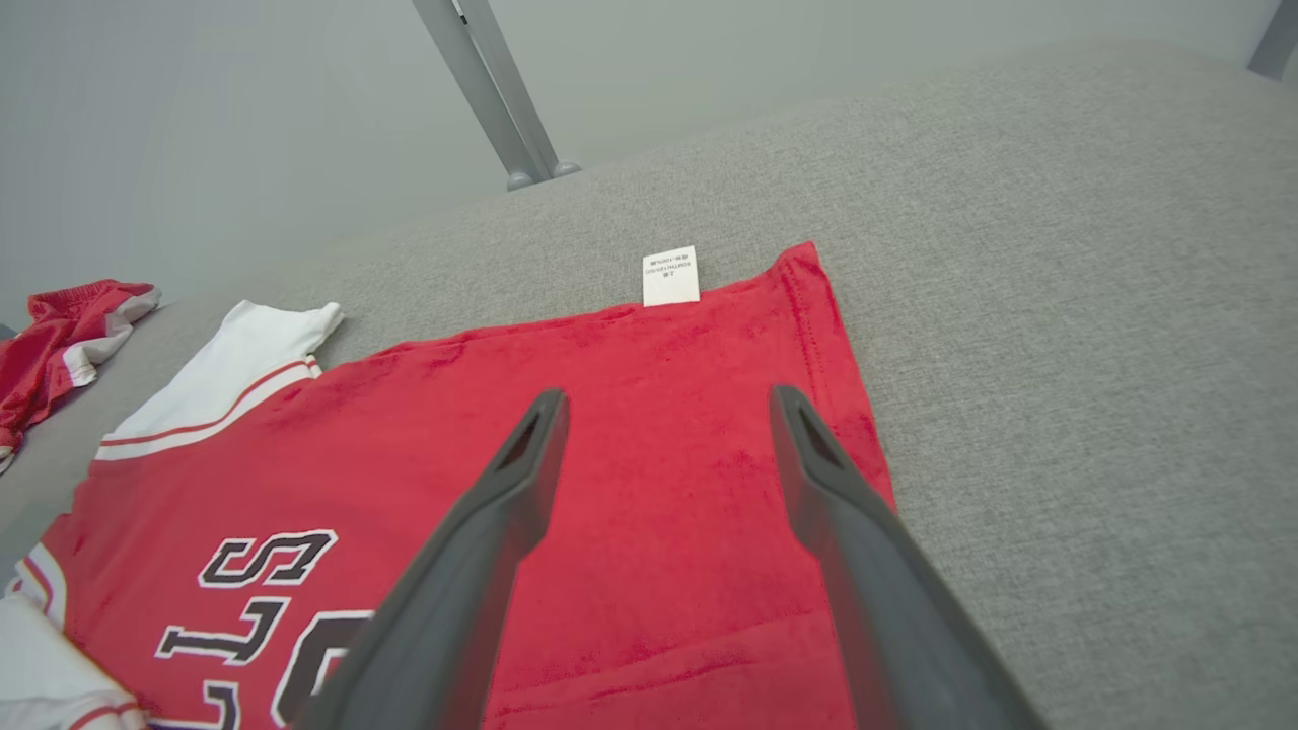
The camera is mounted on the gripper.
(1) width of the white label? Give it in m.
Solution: ~0.026 m
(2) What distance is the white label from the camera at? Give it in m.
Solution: ~0.238 m
